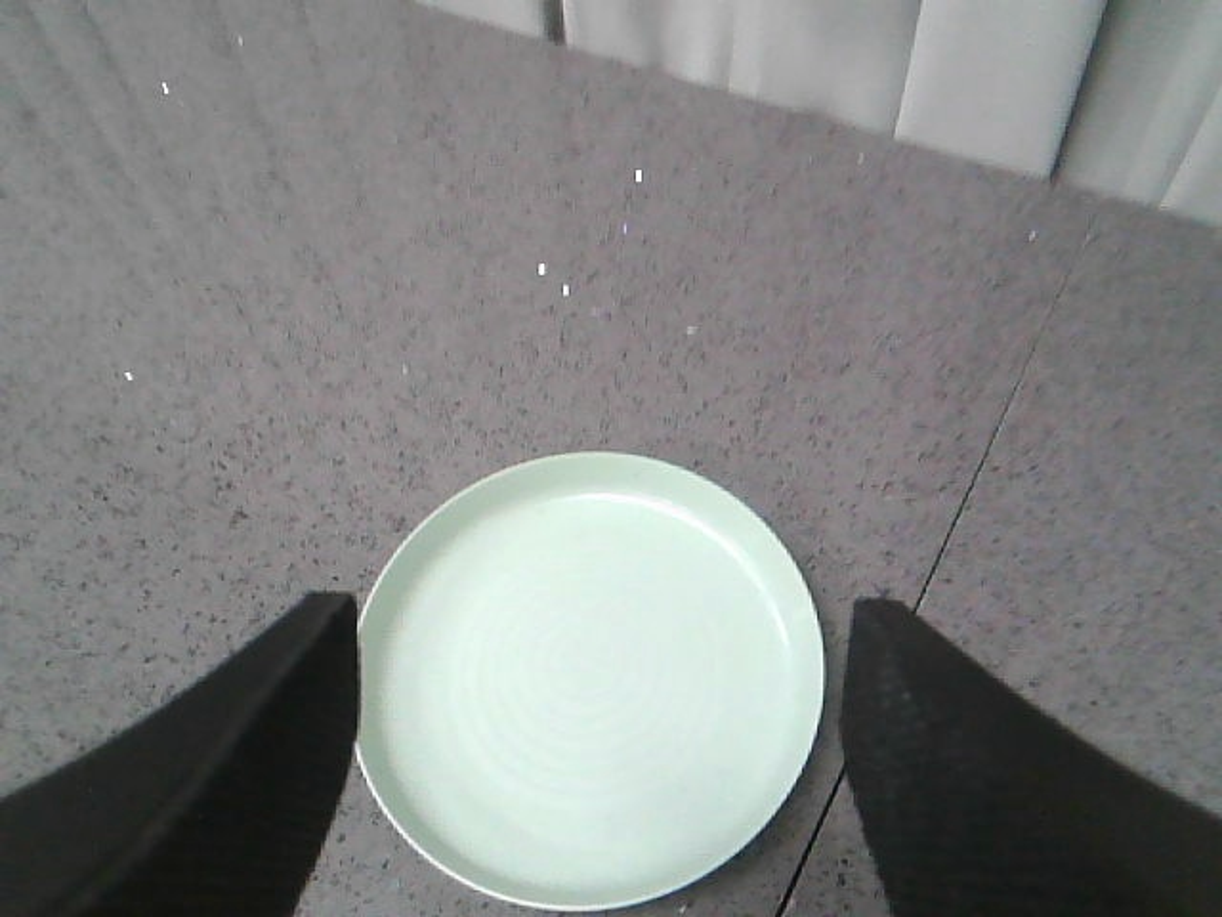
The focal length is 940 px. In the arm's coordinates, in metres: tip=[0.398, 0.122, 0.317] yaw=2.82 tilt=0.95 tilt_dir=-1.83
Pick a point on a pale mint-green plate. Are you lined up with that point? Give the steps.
Pale mint-green plate: at (592, 648)
Going straight down, the gripper lands at: (658, 912)
Error right in the picture ≈ -0.025 m
Error up in the picture ≈ 0.100 m
Picture right, in the arm's axes = (cos(yaw), sin(yaw)) = (cos(2.82), sin(2.82)) = (-0.949, 0.316)
Picture up, in the arm's axes = (-sin(yaw), cos(yaw)) = (-0.316, -0.949)
Move = error right × picture right + error up × picture up = -0.025 × (-0.949, 0.316) + 0.100 × (-0.316, -0.949) = (-0.008, -0.103) m
Goal = tip + move = (0.398, 0.122) + (-0.008, -0.103) = (0.390, 0.019) m
Length of the move = √((-0.008)² + (-0.103)²) = 0.103 m
Lined up (within 0.02 m)? 0.103 ≥ 0.02, so no
